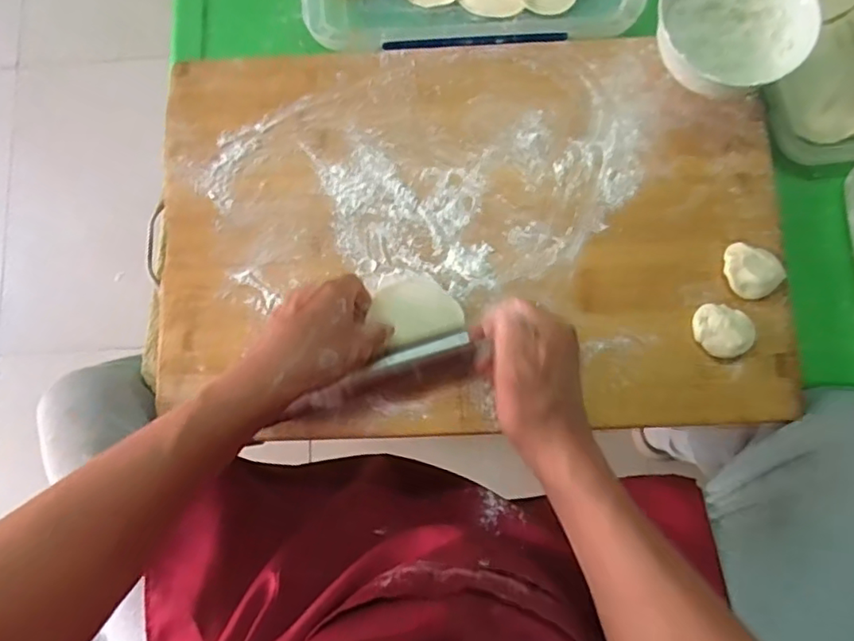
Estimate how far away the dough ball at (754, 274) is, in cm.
52.7
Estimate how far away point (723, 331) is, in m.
0.507
